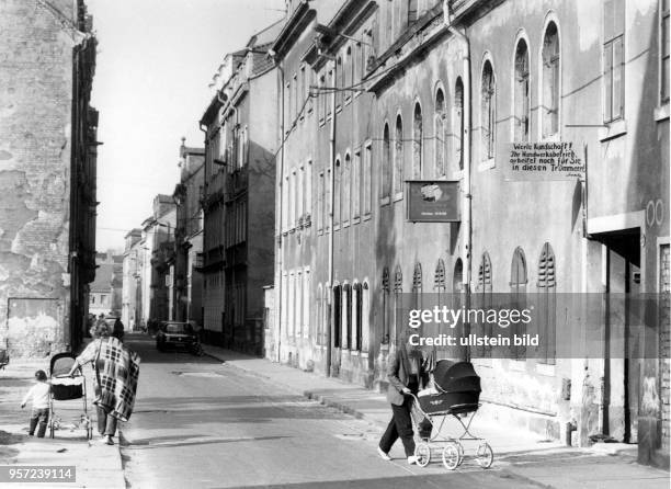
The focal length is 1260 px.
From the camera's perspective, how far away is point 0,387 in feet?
98.6

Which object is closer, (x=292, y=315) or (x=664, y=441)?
(x=664, y=441)

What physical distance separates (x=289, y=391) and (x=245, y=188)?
30670 mm

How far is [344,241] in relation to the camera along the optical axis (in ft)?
120

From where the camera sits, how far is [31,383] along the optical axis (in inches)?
1273

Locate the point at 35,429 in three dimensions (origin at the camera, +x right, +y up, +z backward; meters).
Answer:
(-4.24, -2.61, -17.83)

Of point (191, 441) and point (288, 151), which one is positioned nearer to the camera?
point (191, 441)

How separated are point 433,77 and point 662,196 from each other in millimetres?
12019

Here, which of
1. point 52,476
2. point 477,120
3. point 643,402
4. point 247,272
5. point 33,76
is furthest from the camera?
point 247,272

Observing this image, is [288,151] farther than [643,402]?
Yes

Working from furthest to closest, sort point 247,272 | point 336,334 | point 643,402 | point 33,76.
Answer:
point 247,272
point 33,76
point 336,334
point 643,402

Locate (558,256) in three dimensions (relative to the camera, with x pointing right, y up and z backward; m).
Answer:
(3.39, -0.18, -19.17)

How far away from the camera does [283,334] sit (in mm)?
48594

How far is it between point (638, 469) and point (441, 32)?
41.8 ft

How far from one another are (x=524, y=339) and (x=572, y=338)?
2.53 meters

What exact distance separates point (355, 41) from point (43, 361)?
16.9 meters

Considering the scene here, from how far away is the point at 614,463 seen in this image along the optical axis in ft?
51.8

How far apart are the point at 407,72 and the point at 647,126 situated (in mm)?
13477

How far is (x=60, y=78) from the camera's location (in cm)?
4491

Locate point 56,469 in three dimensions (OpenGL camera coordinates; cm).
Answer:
(-301, -243, -1358)

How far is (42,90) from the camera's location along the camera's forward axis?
44719mm

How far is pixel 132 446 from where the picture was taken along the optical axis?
1759 centimetres

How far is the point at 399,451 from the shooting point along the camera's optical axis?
58.7ft
